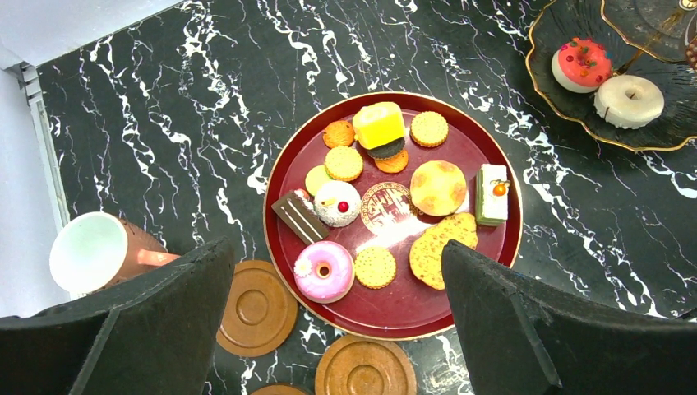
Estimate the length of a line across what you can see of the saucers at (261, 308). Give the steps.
Real size ~ 10.1 cm
Edges: (249, 356), (272, 268)
Size in pixels = sqrt((272 - 249)**2 + (356 - 268)**2) = 91 px
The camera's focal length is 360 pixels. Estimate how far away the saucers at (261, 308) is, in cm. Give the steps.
Depth = focal length * real size / size in pixels = 360 * 10.1 / 91 = 40.0 cm
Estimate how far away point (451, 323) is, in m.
0.376
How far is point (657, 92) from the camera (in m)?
0.411
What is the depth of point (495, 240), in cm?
41.4
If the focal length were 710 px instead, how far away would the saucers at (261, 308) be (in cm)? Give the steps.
Depth = focal length * real size / size in pixels = 710 * 10.1 / 91 = 78.8 cm
